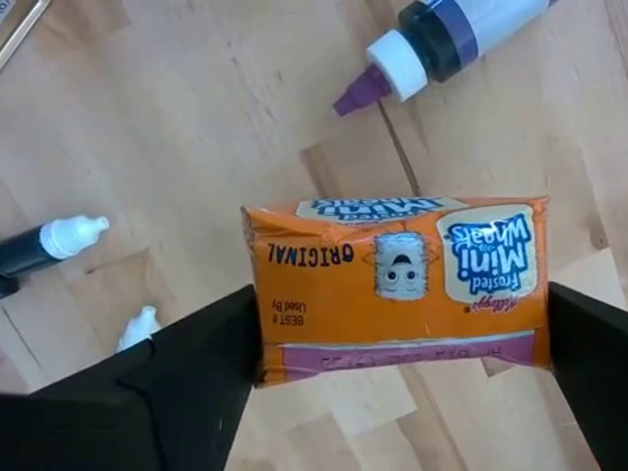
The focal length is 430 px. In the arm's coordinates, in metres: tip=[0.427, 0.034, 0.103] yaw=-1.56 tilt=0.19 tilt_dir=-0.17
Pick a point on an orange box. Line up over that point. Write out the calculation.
Orange box: pixel (399, 291)
Where the gripper would land: (412, 307)
Gap right in the picture ≈ -0.005 m
Gap up in the picture ≈ 0.010 m
Picture right, in the arm's axes = (cos(yaw), sin(yaw)) = (cos(-1.56), sin(-1.56)) = (0.011, -1.000)
Picture up, in the arm's axes = (-sin(yaw), cos(yaw)) = (1.000, 0.011)
Move = gap right × picture right + gap up × picture up = -0.005 × (0.011, -1.000) + 0.010 × (1.000, 0.011) = (0.010, 0.005) m
Target = tip + move = (0.427, 0.034) + (0.010, 0.005) = (0.437, 0.039) m
Distance to move = √(0.010² + 0.005²) = 0.011 m
Lined up before moving (within 0.02 m)? 0.011 < 0.02, so yes
